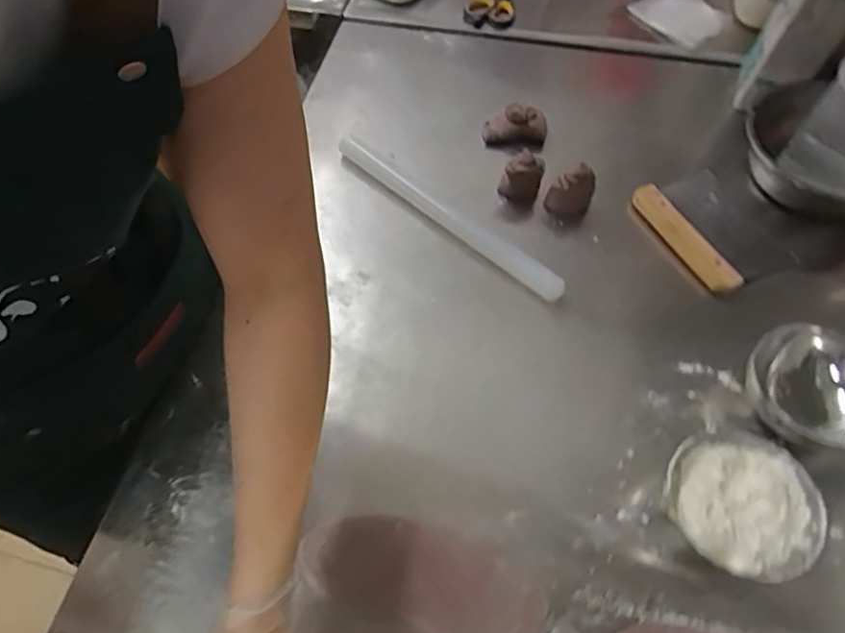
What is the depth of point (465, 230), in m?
0.641
